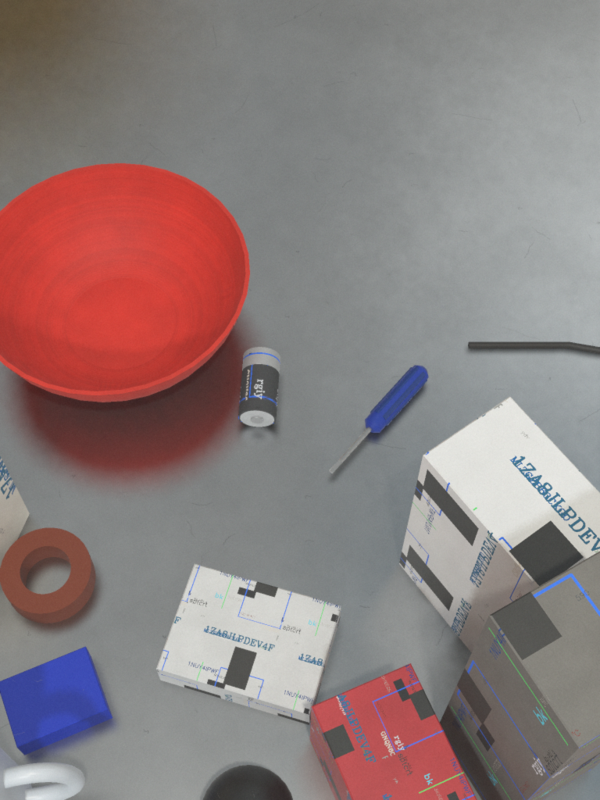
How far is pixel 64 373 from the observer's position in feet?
2.62

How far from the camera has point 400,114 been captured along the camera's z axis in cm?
93.2

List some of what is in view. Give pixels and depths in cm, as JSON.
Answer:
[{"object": "bowl", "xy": [117, 281], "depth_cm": 84.6}, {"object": "battery", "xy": [259, 387], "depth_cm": 77.8}]

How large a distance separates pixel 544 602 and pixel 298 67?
59.0 centimetres

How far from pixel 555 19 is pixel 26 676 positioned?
2.276ft

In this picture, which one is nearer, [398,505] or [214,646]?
[214,646]

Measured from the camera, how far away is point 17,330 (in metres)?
0.80

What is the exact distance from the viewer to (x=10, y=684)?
2.238ft

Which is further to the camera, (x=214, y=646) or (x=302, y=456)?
(x=302, y=456)

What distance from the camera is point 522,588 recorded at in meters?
0.59

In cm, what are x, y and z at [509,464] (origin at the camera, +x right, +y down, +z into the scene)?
(11.0, 3.4, 60.1)

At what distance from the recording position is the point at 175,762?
0.68 meters

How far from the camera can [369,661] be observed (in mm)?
713

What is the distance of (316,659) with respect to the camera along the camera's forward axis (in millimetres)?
686

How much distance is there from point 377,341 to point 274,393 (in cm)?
9.4

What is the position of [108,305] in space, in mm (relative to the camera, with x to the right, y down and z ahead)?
(-140, -69, 836)

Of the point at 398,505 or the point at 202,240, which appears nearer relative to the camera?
the point at 398,505

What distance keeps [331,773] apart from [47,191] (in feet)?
1.46
